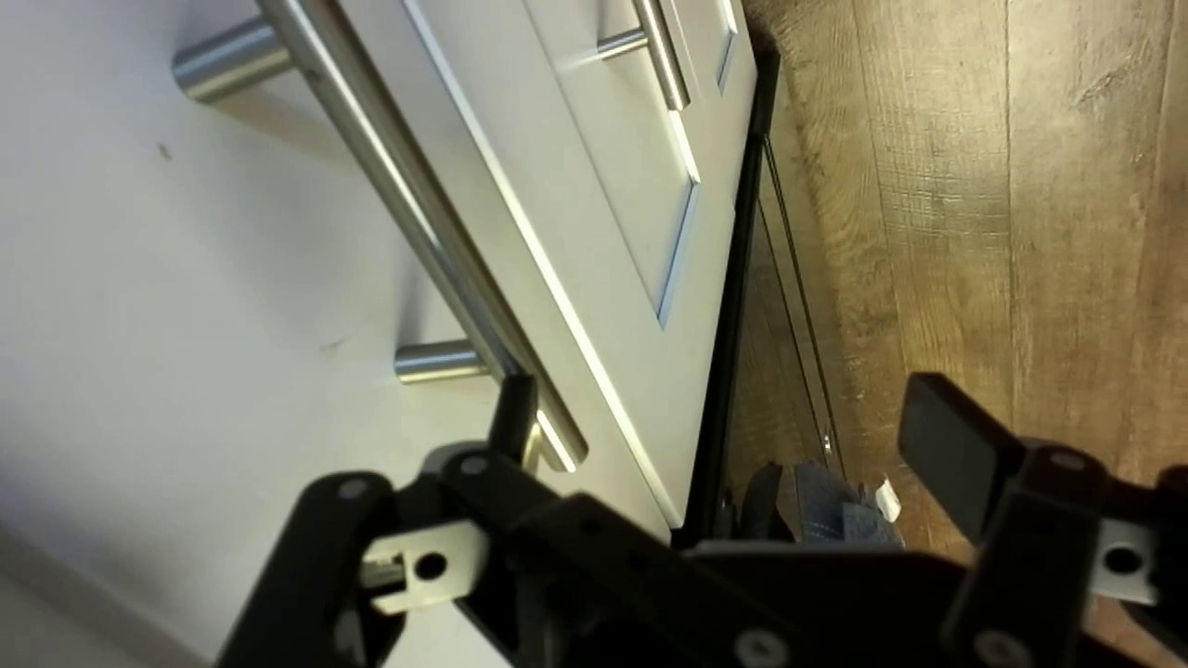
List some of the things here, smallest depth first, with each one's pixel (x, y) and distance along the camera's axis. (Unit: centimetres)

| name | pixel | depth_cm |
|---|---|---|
| metal bar handle | [315, 37] | 11.1 |
| white cabinet | [206, 310] | 12.3 |
| metal bar handle | [653, 33] | 31.6 |
| dark gray cloth | [808, 503] | 52.7 |

